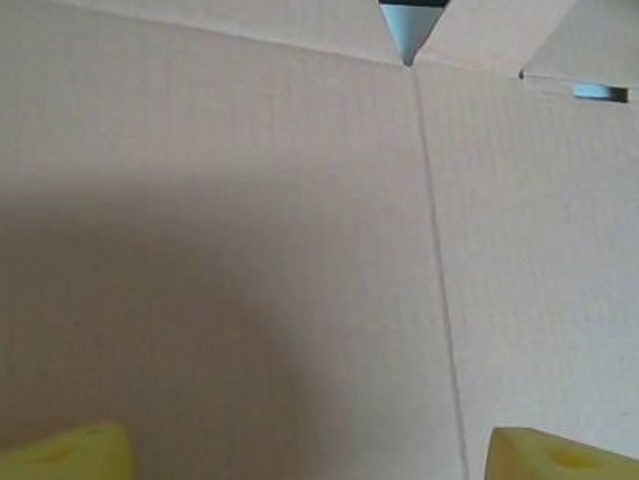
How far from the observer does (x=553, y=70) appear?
176mm

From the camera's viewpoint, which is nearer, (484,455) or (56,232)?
(56,232)

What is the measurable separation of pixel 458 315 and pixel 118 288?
0.07m

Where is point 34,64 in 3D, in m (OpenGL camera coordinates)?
(-0.049, 0.030, -0.105)

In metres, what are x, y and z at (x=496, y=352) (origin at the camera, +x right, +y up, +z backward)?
(0.040, -0.025, -0.143)

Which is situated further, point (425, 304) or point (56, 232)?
point (425, 304)

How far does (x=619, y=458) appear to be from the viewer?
0.264 ft

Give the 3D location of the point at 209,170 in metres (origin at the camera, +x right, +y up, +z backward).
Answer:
(-0.021, 0.013, -0.118)

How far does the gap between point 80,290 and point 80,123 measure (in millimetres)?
29

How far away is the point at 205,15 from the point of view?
125mm

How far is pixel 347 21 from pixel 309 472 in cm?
9.7

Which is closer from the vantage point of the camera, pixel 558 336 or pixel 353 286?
pixel 353 286

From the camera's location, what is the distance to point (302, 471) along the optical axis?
0.11 metres

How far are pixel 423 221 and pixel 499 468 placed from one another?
0.204 ft

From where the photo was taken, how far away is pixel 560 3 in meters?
0.15

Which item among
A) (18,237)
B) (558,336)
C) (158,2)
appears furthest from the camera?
(558,336)

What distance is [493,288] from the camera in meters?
0.15

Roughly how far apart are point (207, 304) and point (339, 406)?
3.2cm

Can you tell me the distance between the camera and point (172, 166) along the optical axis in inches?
4.50

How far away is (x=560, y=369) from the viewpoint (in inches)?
5.98

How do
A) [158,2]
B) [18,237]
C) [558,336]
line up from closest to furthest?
[18,237] < [158,2] < [558,336]

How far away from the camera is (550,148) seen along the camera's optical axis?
16.8 centimetres

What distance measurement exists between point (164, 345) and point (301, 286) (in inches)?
1.15
